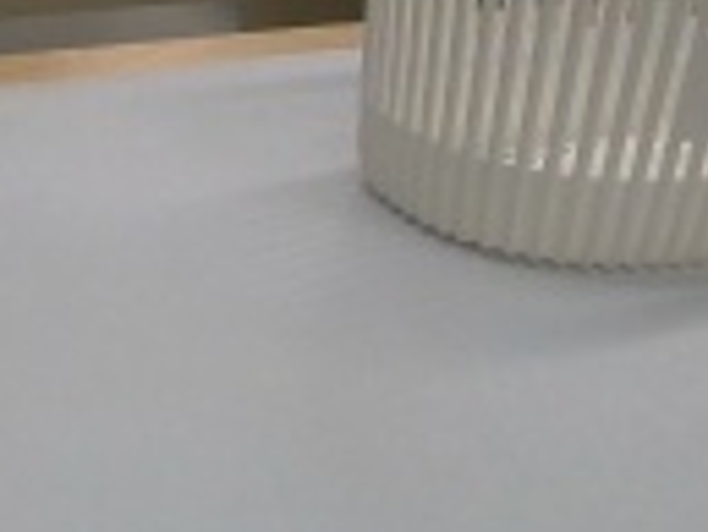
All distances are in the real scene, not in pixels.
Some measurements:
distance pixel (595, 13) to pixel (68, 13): 134.6 centimeters
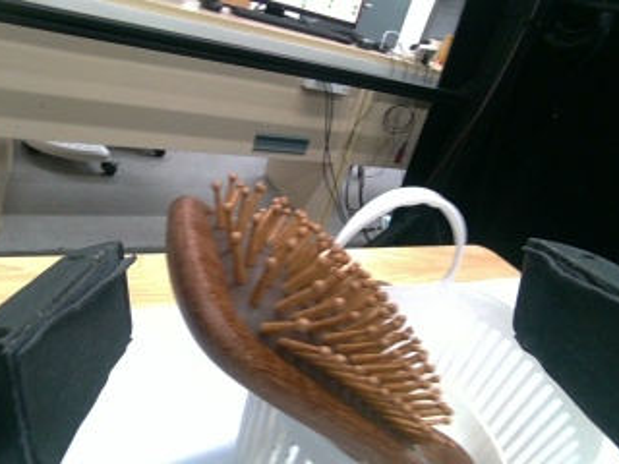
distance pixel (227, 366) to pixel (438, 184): 141.2 centimeters
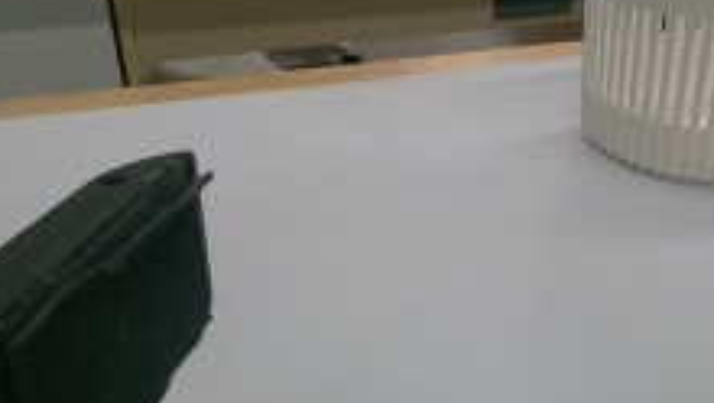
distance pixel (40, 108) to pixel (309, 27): 107.6 centimeters
